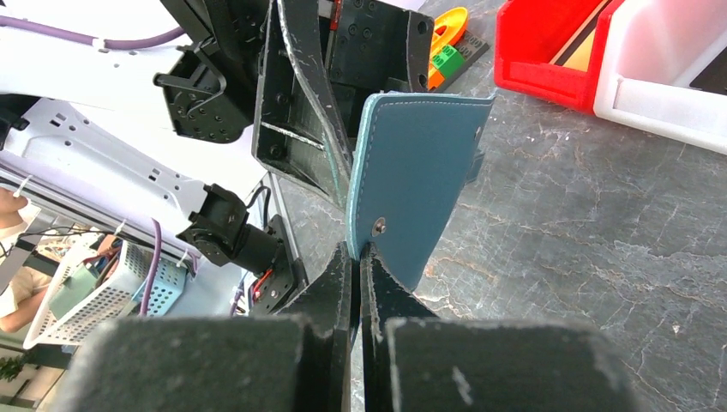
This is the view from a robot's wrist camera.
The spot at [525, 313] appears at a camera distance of 260 mm.
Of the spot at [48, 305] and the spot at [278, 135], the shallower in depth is the spot at [278, 135].
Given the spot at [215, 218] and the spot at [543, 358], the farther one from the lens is the spot at [215, 218].
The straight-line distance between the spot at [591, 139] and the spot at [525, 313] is 148 mm.
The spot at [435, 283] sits 331 mm from the camera.
